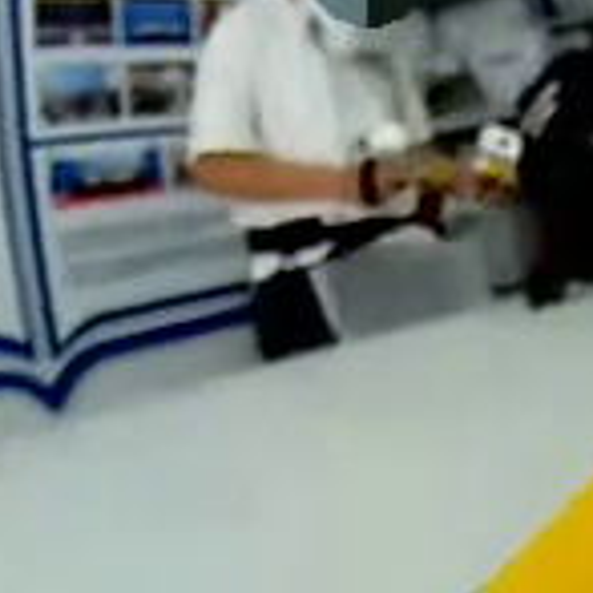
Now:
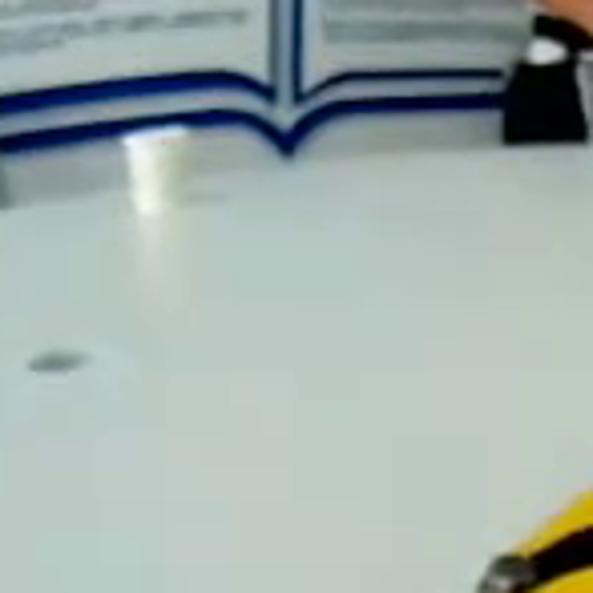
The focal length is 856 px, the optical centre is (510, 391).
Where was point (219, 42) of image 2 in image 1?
out of view
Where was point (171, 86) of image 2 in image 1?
out of view
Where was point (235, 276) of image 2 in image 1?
[2, 571]
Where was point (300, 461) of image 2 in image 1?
out of view
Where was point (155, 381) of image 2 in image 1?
out of view
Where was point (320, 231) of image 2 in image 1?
[80, 504]
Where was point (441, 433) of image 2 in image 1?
out of view
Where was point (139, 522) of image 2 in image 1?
out of view
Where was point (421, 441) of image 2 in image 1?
out of view
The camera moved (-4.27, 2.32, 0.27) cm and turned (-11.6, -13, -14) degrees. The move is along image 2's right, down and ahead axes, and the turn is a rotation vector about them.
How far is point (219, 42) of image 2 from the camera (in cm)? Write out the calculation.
Match in image 1: out of view, so can't triangulate
Depth ≈ 203.4 cm
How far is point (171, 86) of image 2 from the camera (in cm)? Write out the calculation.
Match in image 1: out of view, so can't triangulate
Depth ≈ 200.5 cm
